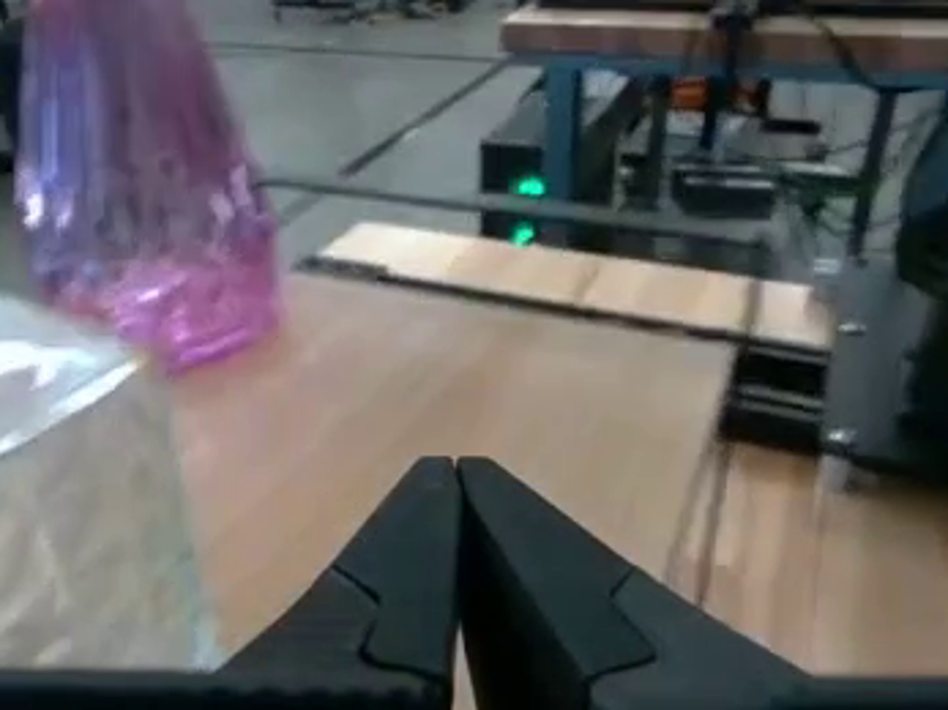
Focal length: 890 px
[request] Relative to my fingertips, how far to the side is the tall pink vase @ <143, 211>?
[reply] 0.071 m left.
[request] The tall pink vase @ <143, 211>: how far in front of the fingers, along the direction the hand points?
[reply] About 0.124 m.
